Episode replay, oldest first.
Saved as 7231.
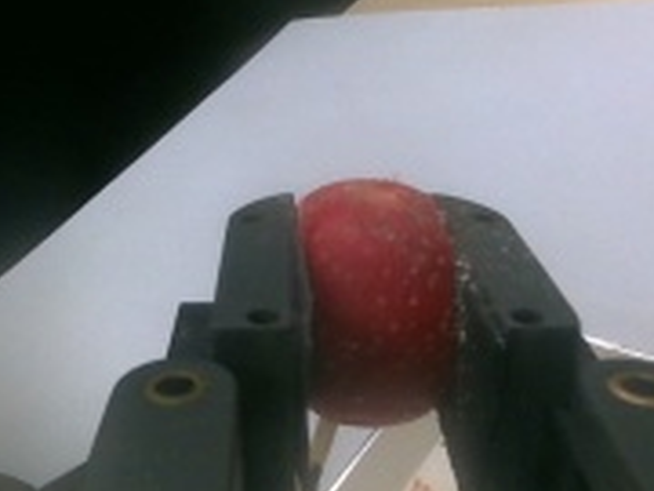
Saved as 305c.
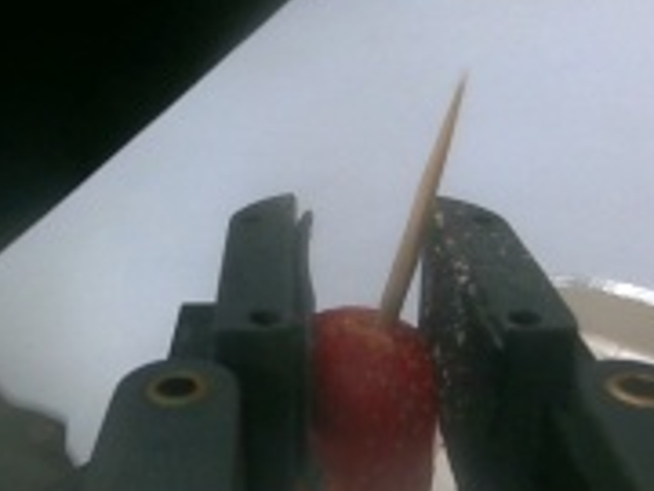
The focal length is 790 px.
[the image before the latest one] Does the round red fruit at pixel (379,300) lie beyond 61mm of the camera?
Yes
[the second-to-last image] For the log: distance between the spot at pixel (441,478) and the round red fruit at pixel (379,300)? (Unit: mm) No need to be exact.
The distance separating the spot at pixel (441,478) and the round red fruit at pixel (379,300) is roughly 163mm.
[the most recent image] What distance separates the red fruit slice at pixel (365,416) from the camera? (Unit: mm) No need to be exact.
In camera coordinates, the red fruit slice at pixel (365,416) has a depth of 89mm.
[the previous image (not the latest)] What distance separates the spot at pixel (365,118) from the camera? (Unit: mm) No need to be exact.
The spot at pixel (365,118) has a depth from the camera of 433mm.
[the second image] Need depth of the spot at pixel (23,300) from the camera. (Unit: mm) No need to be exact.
Judging by eye, the spot at pixel (23,300) is 419mm from the camera.
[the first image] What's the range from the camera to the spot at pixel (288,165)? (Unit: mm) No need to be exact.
The distance between the lens and the spot at pixel (288,165) is 431mm.
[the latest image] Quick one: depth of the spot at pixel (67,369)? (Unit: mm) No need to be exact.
From the lens, the spot at pixel (67,369) is about 352mm away.
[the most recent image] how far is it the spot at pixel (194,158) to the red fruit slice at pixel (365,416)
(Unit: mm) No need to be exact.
A string stretched from the spot at pixel (194,158) to the red fruit slice at pixel (365,416) would measure 378mm.
